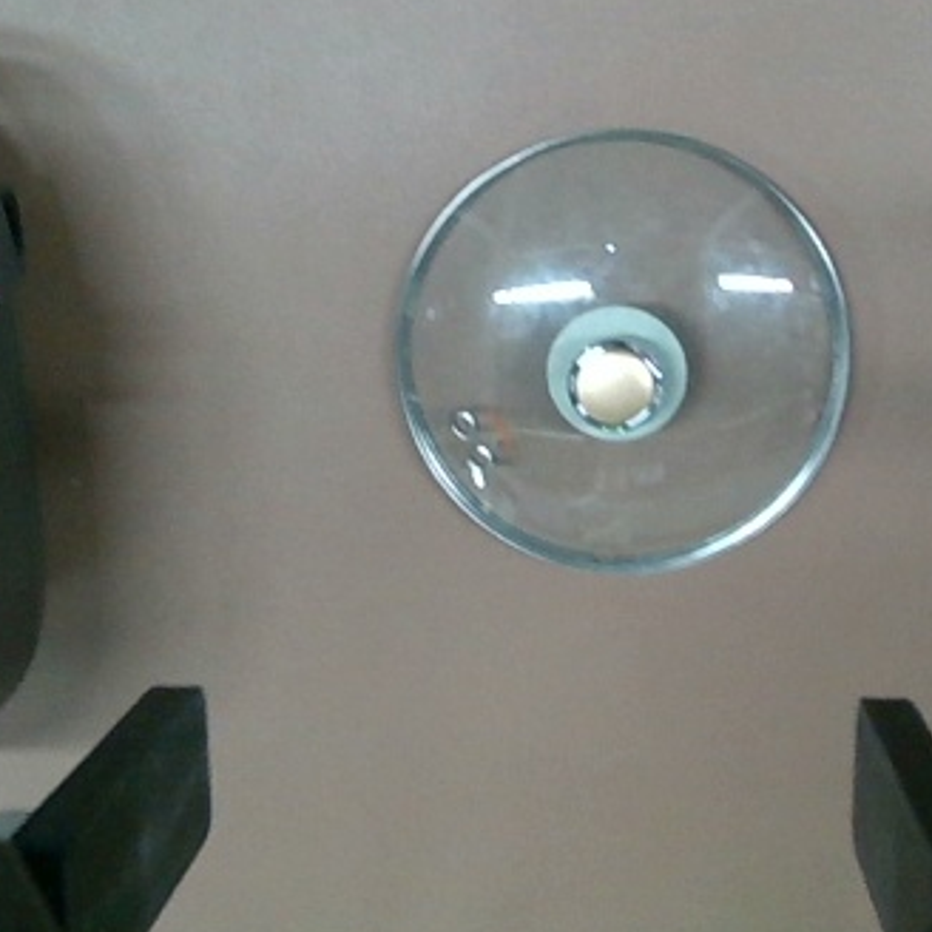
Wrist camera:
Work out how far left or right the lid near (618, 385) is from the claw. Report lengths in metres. Just about 0.017 metres right.
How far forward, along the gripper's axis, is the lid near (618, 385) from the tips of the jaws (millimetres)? 362 millimetres along the approach axis.
